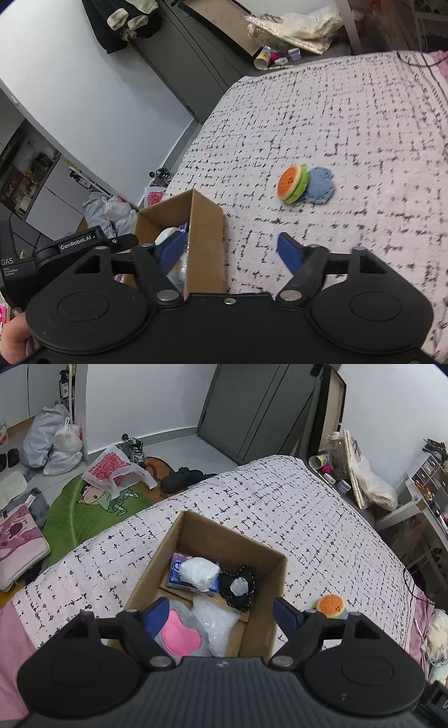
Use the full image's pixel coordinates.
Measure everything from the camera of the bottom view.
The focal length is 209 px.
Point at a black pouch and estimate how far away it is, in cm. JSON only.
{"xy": [238, 588], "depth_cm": 30.0}
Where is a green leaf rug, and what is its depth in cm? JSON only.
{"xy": [84, 512], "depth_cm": 81.5}
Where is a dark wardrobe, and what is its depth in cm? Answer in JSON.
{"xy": [252, 414], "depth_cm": 115.4}
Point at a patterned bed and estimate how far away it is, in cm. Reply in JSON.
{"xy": [280, 509], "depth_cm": 46.8}
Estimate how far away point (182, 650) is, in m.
0.195
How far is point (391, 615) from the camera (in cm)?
38.8
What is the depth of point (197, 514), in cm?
26.8
